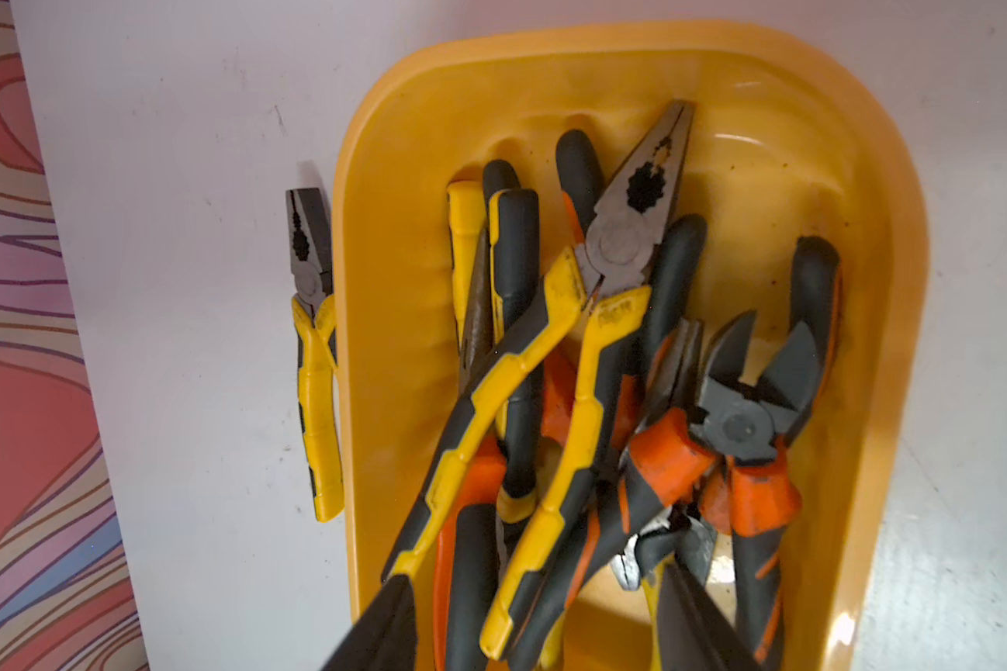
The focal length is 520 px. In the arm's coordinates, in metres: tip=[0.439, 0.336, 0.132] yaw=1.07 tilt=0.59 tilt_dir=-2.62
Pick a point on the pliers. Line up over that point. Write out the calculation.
Pliers: at (313, 303)
Spot straight below the gripper: (670, 451)
Offset right in the image ≈ -0.204 m
Offset up in the image ≈ 0.018 m
Image right, in the arm's axes = (cos(yaw), sin(yaw)) = (cos(1.07), sin(1.07)) = (0.480, 0.877)
Image up, in the arm's axes = (-sin(yaw), cos(yaw)) = (-0.877, 0.480)
Move = offset right * image right + offset up * image up = -0.204 * (0.480, 0.877) + 0.018 * (-0.877, 0.480) = (-0.114, -0.170) m
Target = tip + move = (0.439, 0.336) + (-0.114, -0.170) = (0.325, 0.166) m
Distance to move = sqrt((-0.114)^2 + (-0.170)^2) = 0.205 m
Lined up before the move (within 0.02 m)? 0.205 >= 0.02, so no
